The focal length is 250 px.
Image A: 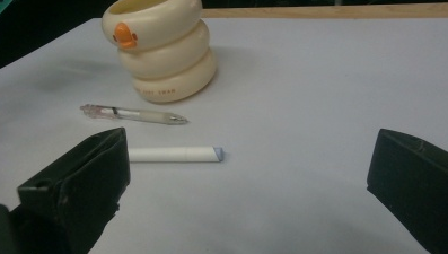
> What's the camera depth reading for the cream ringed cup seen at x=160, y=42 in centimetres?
22.3
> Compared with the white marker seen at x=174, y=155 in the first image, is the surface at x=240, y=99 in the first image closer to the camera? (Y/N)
N
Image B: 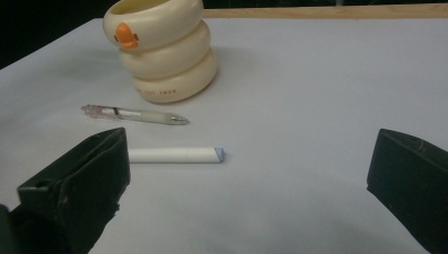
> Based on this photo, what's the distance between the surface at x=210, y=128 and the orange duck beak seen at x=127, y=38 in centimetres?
11.0
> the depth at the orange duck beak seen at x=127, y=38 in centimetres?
21.5
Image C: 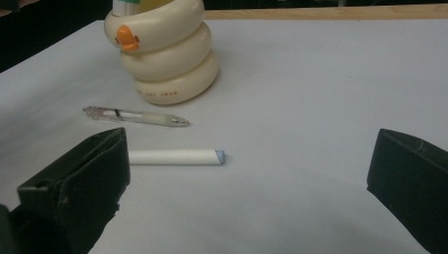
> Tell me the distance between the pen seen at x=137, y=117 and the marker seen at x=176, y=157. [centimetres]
9.2
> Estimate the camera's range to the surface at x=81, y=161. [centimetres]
6.3
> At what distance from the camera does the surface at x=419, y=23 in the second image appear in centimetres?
28.7
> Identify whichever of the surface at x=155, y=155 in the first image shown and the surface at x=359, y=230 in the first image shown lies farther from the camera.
surface at x=155, y=155 in the first image shown
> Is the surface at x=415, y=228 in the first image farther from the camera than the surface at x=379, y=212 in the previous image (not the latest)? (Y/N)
N
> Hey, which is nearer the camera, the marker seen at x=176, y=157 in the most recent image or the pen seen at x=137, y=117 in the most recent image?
marker
